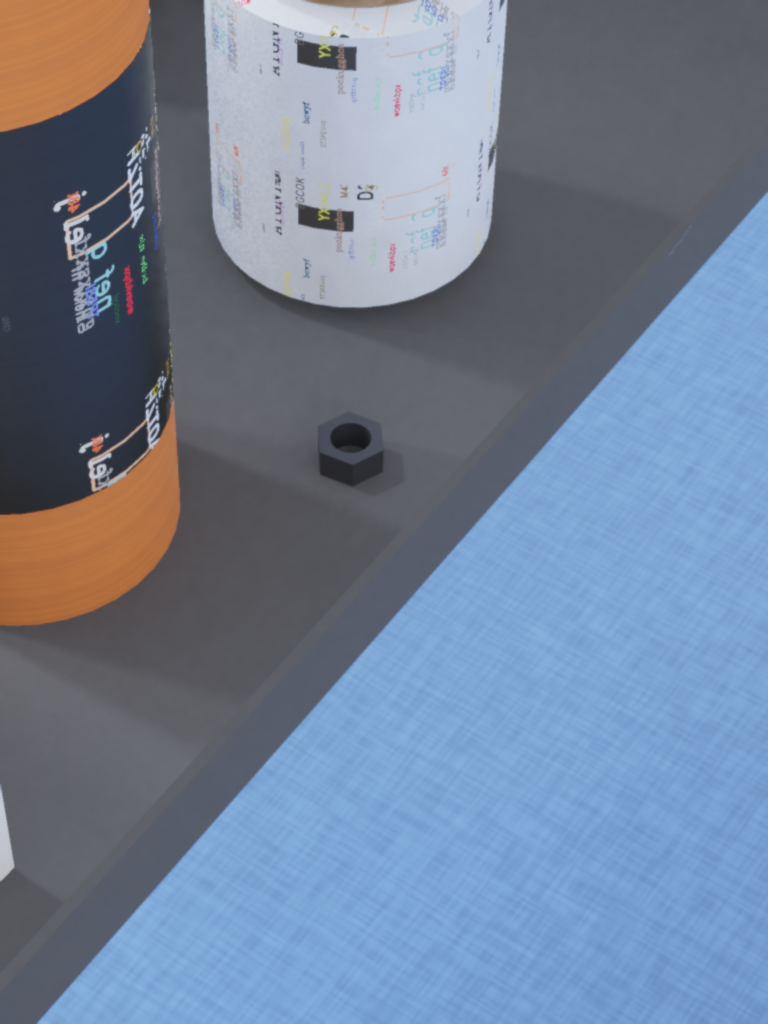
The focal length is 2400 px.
The point at 492,157 is how far from the camera in cm? Roughly is fine. Return JSON. -> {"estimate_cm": 64}
The nut at 350,435 is how far from the camera in cm? Roughly is fine. Return JSON. -> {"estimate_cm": 61}
The point at 666,579 is how far from the camera in cm? Roughly is fine. Return JSON. -> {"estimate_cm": 146}
The point at 193,859 is how far from the camera in cm? Roughly is fine. Return JSON. -> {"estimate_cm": 132}
The point at 135,416 is how far from the camera in cm? Roughly is fine. Return JSON. -> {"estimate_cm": 54}
The point at 104,613 is how far from the camera in cm? Roughly is fine. Return JSON. -> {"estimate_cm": 58}
Which of these two is further from the camera: the point at 117,138, the point at 357,517? Return JSON. -> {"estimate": "point at 357,517"}
